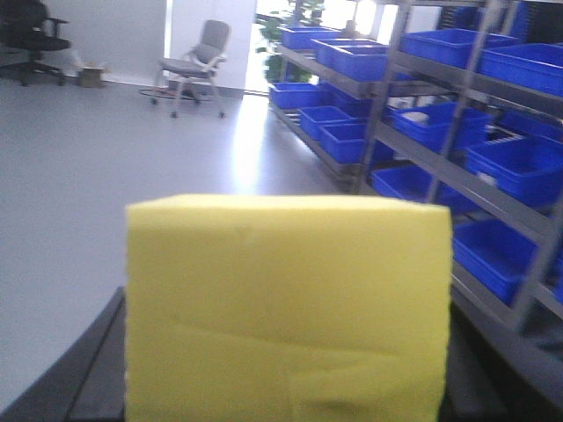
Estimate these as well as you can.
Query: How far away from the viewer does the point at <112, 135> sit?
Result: 3.32 metres.
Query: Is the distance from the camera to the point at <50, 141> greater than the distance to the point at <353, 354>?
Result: Yes.
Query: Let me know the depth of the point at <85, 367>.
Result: 0.08 metres.
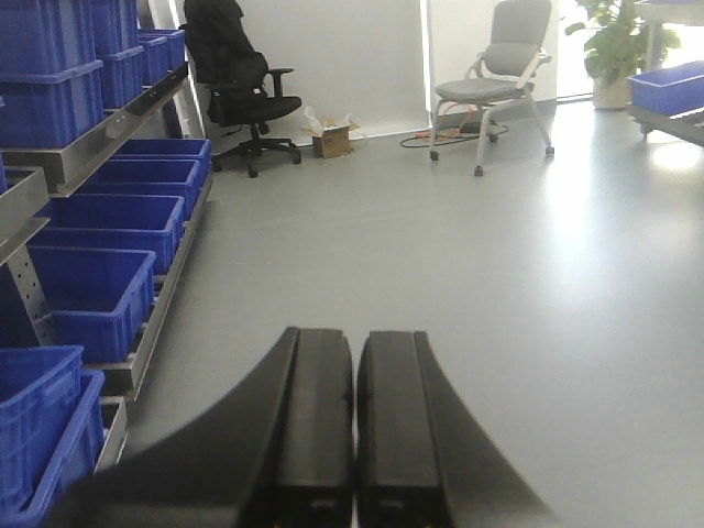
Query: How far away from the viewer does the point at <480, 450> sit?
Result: 0.08 metres.
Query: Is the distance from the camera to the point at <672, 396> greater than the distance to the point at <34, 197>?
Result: Yes.
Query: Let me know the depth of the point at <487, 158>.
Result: 3.38 metres.
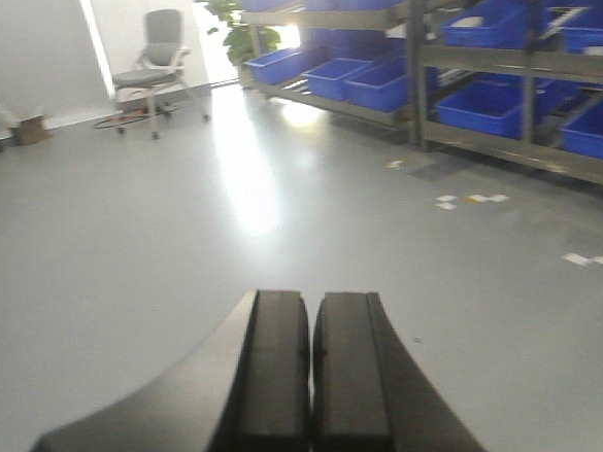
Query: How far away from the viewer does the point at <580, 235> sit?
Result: 1.88 metres.
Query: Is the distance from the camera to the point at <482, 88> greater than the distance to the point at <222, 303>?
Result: Yes.
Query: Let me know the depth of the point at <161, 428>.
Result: 0.07 metres.
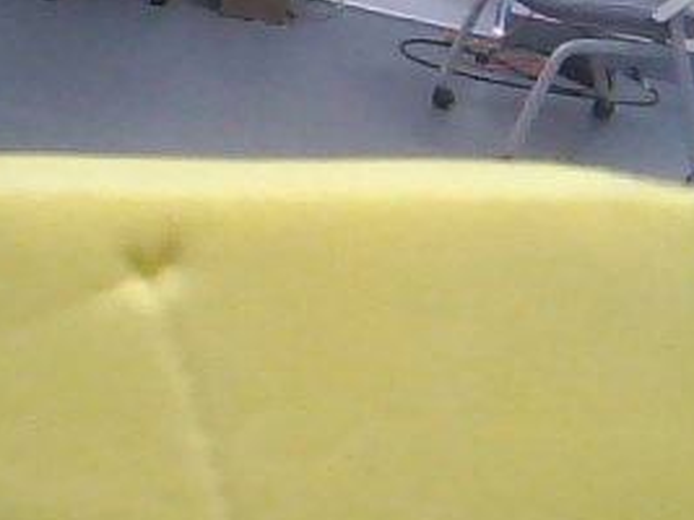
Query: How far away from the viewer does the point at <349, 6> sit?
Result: 4.18 metres.
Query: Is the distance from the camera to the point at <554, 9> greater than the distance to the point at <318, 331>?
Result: Yes.
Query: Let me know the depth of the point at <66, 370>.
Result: 0.08 metres.
